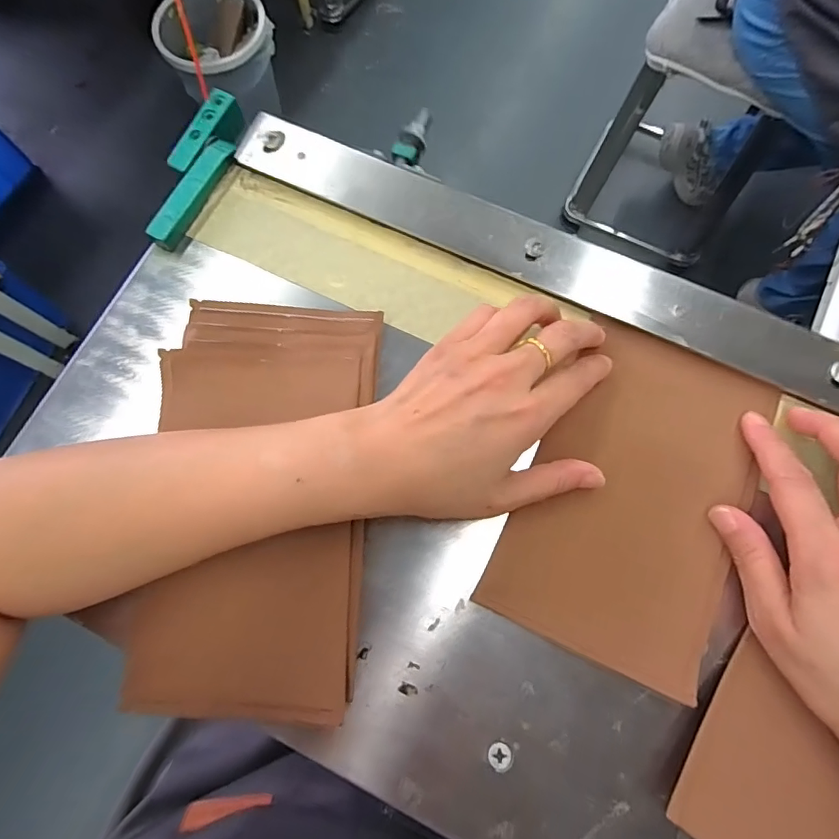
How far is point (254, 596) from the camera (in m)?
0.258
